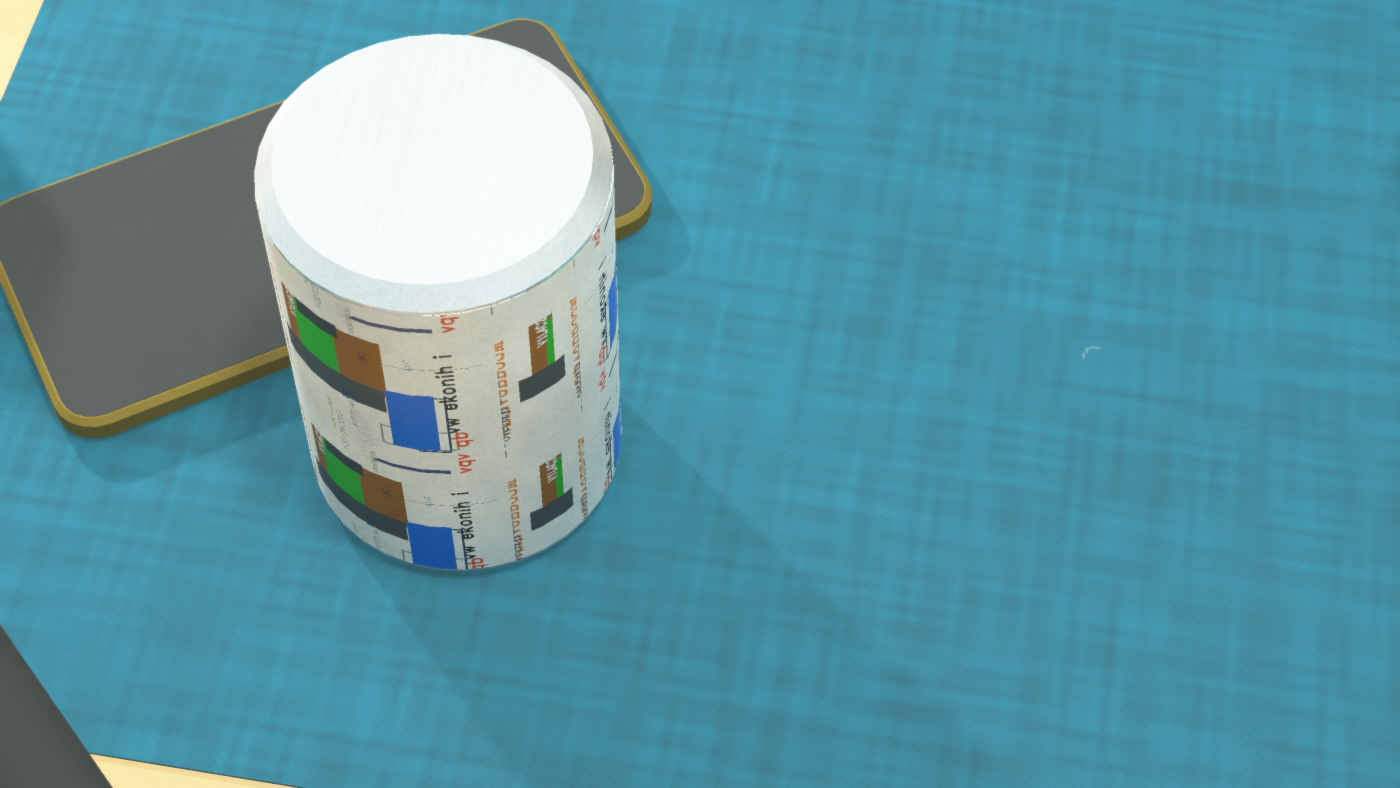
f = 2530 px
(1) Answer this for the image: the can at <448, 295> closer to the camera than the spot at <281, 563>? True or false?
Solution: True
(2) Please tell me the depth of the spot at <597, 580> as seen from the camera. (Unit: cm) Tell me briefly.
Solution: Around 59.1 centimeters.
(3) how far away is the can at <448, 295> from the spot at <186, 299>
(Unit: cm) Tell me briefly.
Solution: About 14.5 centimeters.
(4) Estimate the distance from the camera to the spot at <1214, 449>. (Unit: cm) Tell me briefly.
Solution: Close to 61.3 centimeters.
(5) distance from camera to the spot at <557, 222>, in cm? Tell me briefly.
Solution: About 51.1 centimeters.
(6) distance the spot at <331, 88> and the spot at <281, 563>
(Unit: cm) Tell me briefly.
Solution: Estimated: 12.3 centimeters.
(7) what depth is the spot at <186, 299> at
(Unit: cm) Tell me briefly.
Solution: 62.5 centimeters or so.
